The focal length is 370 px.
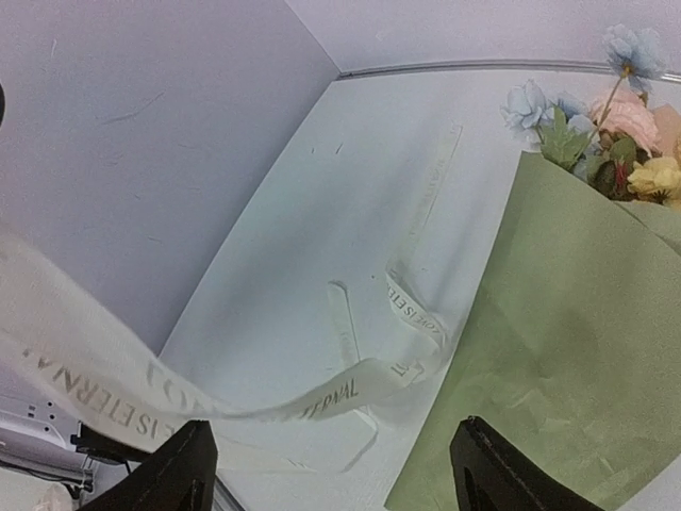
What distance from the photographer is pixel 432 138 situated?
1.573ft

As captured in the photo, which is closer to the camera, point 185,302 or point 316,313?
point 316,313

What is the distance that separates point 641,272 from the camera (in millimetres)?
207

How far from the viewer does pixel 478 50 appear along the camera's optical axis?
511 millimetres

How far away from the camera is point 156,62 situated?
512mm

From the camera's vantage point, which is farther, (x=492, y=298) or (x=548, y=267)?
(x=492, y=298)

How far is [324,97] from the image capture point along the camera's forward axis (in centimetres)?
71.8

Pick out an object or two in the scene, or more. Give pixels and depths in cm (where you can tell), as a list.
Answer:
- flowers (628,117): 25.2 cm
- ribbon (330,396)

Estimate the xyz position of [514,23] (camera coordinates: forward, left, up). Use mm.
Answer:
(422, -269, 343)

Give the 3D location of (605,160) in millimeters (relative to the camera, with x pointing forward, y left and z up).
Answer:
(266, -252, 88)

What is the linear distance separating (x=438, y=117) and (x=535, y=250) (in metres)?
0.286

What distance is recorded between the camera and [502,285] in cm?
30.1

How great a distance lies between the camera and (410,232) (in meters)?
0.427

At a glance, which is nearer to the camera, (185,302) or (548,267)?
(548,267)

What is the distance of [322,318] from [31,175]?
0.489 m

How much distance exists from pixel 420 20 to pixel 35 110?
24.91 inches

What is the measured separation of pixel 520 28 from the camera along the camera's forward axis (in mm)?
422

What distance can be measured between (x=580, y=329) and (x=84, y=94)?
0.687 metres
